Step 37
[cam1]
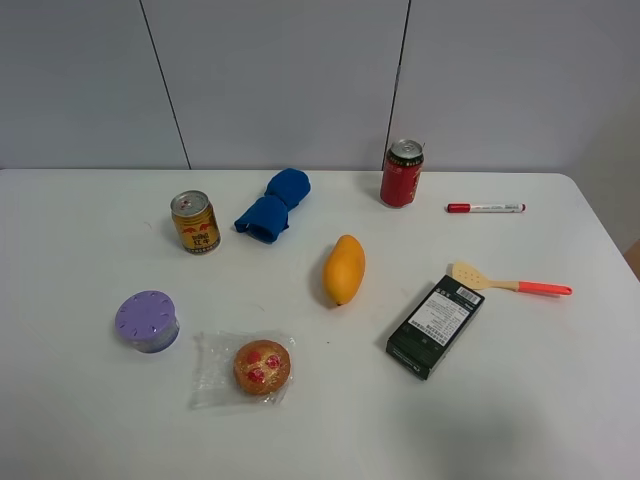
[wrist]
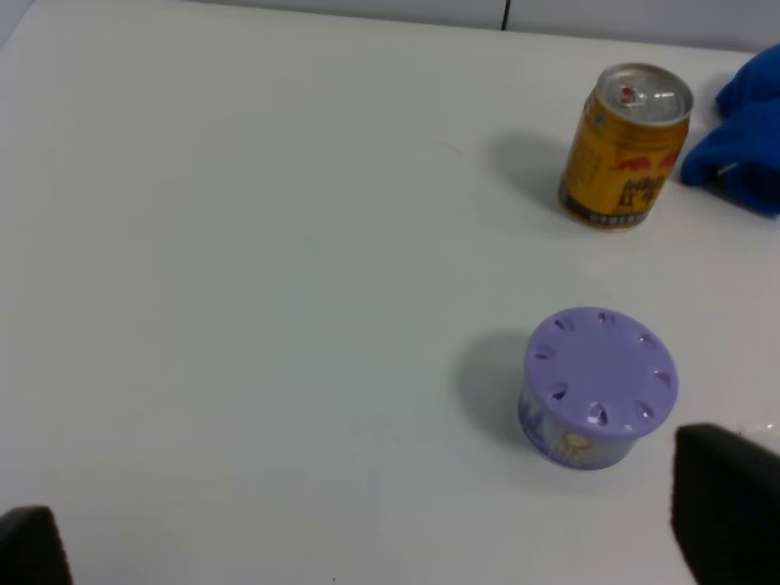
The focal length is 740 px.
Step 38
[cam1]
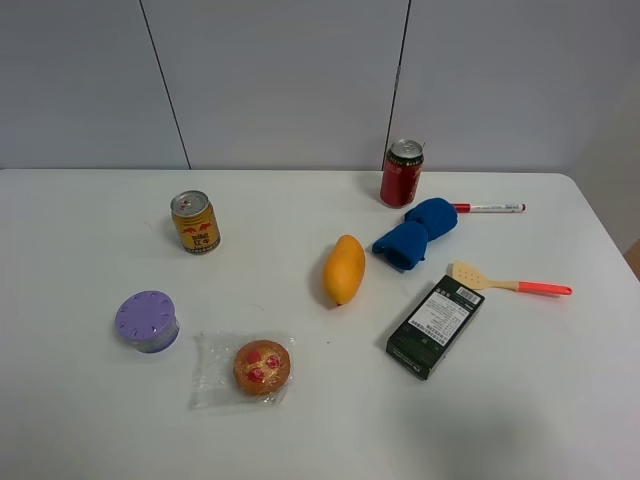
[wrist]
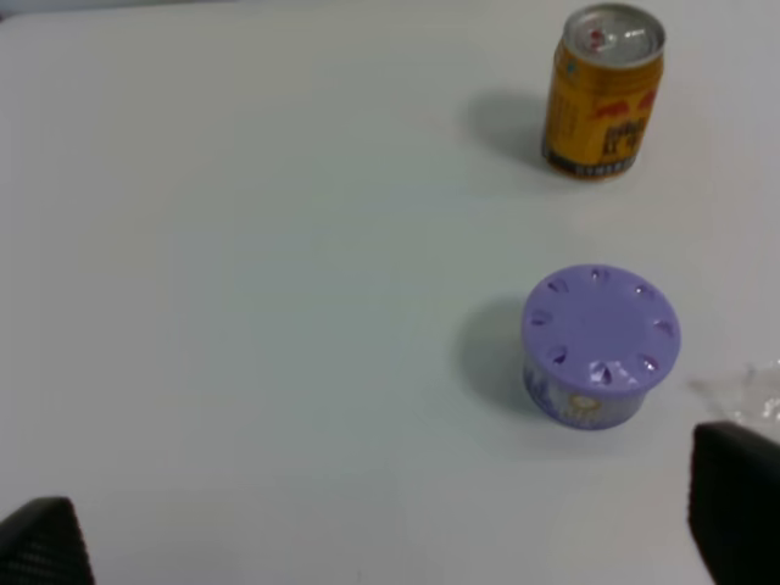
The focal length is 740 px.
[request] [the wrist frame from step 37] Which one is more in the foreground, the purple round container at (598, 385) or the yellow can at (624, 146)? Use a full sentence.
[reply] Between the purple round container at (598, 385) and the yellow can at (624, 146), the lens is nearest to the purple round container.
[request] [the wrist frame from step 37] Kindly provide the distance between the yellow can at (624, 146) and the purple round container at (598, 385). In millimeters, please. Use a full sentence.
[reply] A straight line from the yellow can at (624, 146) to the purple round container at (598, 385) would be 173mm long.
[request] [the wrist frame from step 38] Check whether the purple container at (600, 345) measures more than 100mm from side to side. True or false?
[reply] false
